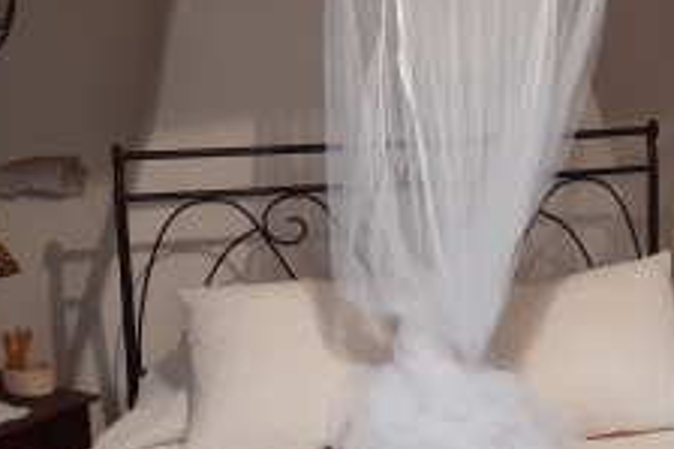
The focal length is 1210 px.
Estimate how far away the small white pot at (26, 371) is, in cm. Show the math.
Opposite edges: (29, 328), (29, 398)
True size ~ 19.3 cm
Size in the image = 398 - 328 = 70 px
Depth = focal length * true size / size in the image = 1210 * 19.3 / 70 = 333.6 cm
